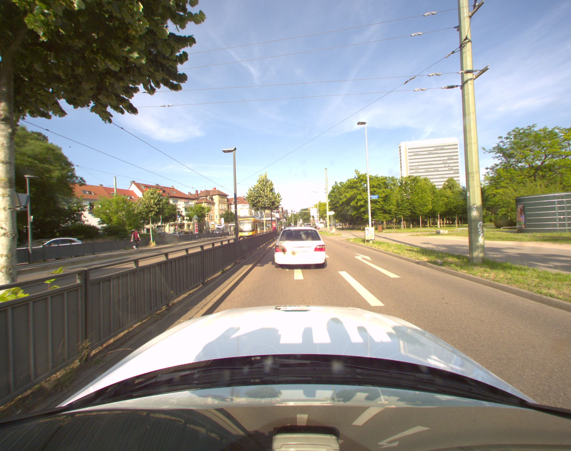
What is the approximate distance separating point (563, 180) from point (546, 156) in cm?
300

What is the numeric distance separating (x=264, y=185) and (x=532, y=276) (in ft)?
57.1

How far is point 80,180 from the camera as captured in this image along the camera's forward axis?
24.1 metres

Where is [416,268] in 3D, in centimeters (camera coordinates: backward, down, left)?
(-711, 145, -424)

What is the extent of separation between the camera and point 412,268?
23.6 ft

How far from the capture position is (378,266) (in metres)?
7.59

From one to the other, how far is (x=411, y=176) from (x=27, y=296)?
43.1m

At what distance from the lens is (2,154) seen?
209 cm

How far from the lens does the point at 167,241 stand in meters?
23.7

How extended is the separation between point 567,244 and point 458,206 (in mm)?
28887

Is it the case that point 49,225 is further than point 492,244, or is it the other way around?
point 49,225

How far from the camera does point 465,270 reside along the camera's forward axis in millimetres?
6162

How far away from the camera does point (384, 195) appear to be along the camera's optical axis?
3197 centimetres

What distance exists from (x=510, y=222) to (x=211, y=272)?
3344cm

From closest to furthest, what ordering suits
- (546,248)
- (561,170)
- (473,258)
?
(473,258) < (546,248) < (561,170)

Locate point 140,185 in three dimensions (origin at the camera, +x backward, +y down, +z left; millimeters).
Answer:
(-65590, -11740, 45608)

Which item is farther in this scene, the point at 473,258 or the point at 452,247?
the point at 452,247

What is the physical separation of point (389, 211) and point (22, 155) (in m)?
37.1

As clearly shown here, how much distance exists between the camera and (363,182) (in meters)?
33.4

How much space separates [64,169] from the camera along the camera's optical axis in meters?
20.0

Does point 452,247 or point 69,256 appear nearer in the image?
point 452,247

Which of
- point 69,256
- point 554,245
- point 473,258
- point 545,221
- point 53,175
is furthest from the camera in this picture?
point 53,175

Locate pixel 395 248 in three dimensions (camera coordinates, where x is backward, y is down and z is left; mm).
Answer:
(-11653, 1286, -5791)
